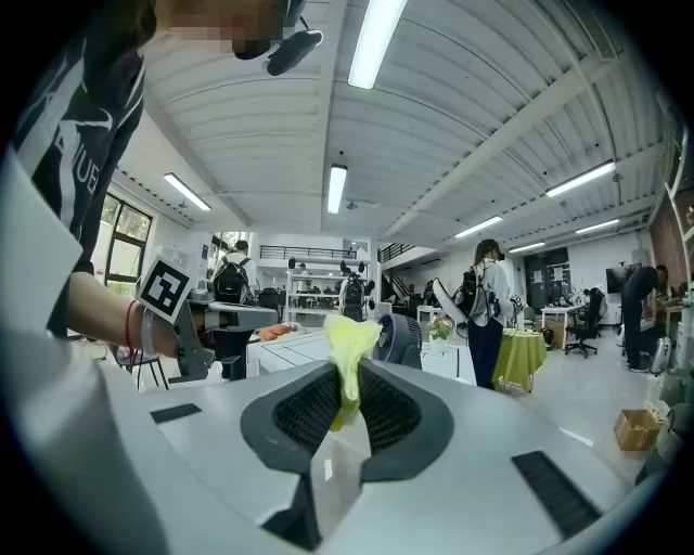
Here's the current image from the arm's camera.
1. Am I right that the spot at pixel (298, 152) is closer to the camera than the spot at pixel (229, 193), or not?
yep
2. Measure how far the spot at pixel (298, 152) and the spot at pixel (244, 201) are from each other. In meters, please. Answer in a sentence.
distance from the spot at pixel (298, 152) to the spot at pixel (244, 201) is roughly 1.8 metres
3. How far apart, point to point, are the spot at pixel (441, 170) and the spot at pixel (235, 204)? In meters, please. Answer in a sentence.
The estimated distance from the spot at pixel (235, 204) to the spot at pixel (441, 170) is 4.0 metres.
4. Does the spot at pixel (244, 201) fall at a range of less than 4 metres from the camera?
yep
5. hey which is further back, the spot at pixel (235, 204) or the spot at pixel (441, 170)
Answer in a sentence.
Checking the spot at pixel (235, 204) against the spot at pixel (441, 170), the farther from the camera turns out to be the spot at pixel (235, 204).
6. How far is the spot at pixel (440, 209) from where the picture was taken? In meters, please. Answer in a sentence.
The image puts the spot at pixel (440, 209) at a depth of 3.1 metres.
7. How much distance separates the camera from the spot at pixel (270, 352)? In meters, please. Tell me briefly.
The depth of the spot at pixel (270, 352) is 0.6 metres.
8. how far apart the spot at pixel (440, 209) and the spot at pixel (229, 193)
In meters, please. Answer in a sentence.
The actual distance between the spot at pixel (440, 209) and the spot at pixel (229, 193) is close to 4.2 metres.
